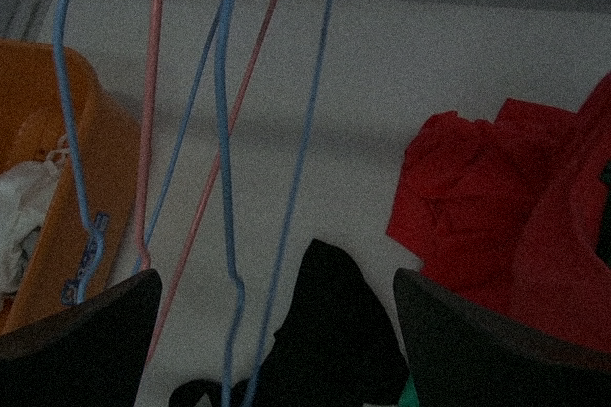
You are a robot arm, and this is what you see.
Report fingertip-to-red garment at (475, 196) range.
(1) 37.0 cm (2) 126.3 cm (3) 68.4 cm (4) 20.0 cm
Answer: 1
